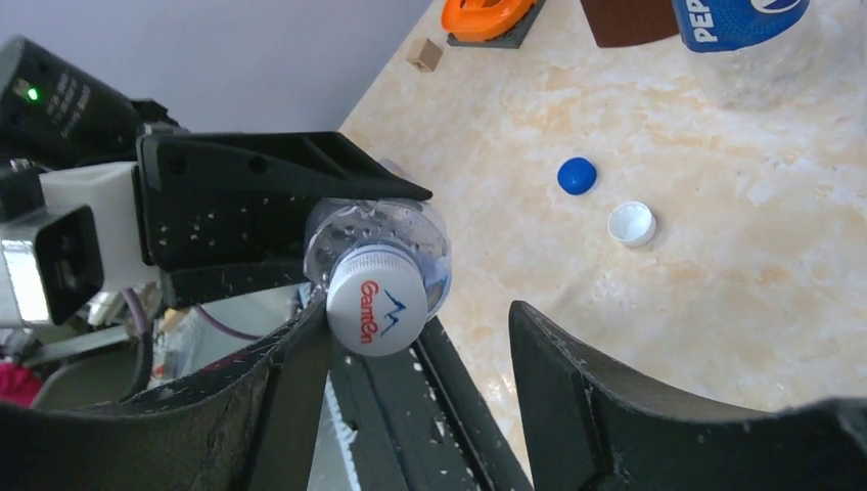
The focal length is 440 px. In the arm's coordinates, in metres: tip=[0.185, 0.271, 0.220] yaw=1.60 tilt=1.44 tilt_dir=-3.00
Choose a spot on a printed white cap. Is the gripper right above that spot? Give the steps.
Printed white cap: pixel (376, 303)
Going straight down, the gripper lands at: (635, 404)
Error right in the picture: about -0.002 m
Error up in the picture: about -0.004 m
Picture right, in the arm's axes = (cos(yaw), sin(yaw)) = (cos(1.60), sin(1.60)) = (-0.029, 1.000)
Picture up, in the arm's axes = (-sin(yaw), cos(yaw)) = (-1.000, -0.029)
Move = error right * picture right + error up * picture up = -0.002 * (-0.029, 1.000) + (-0.004) * (-1.000, -0.029) = (0.004, -0.002) m
Goal = tip + move = (0.185, 0.271) + (0.004, -0.002) = (0.189, 0.269) m
Length of the move = sqrt(0.004^2 + (-0.002)^2) = 0.004 m
Lined up (within 0.02 m)? 0.004 < 0.02, so yes
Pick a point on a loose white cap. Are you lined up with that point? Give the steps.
Loose white cap: pixel (630, 224)
Going straight down, the gripper lands at: (635, 404)
Error right in the picture: about 0.028 m
Error up in the picture: about 0.122 m
Picture right, in the arm's axes = (cos(yaw), sin(yaw)) = (cos(1.60), sin(1.60)) = (-0.029, 1.000)
Picture up, in the arm's axes = (-sin(yaw), cos(yaw)) = (-1.000, -0.029)
Move = error right * picture right + error up * picture up = 0.028 * (-0.029, 1.000) + 0.122 * (-1.000, -0.029) = (-0.123, 0.024) m
Goal = tip + move = (0.185, 0.271) + (-0.123, 0.024) = (0.062, 0.295) m
Length of the move = sqrt((-0.123)^2 + 0.024^2) = 0.125 m
Lined up (within 0.02 m)? 0.125 >= 0.02, so no
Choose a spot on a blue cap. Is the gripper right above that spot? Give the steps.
Blue cap: pixel (578, 177)
Going straight down, the gripper lands at: (635, 404)
Error right in the picture: about 0.000 m
Error up in the picture: about 0.174 m
Picture right, in the arm's axes = (cos(yaw), sin(yaw)) = (cos(1.60), sin(1.60)) = (-0.029, 1.000)
Picture up, in the arm's axes = (-sin(yaw), cos(yaw)) = (-1.000, -0.029)
Move = error right * picture right + error up * picture up = 0.000 * (-0.029, 1.000) + 0.174 * (-1.000, -0.029) = (-0.174, -0.005) m
Goal = tip + move = (0.185, 0.271) + (-0.174, -0.005) = (0.011, 0.266) m
Length of the move = sqrt((-0.174)^2 + (-0.005)^2) = 0.174 m
Lined up (within 0.02 m)? 0.174 >= 0.02, so no
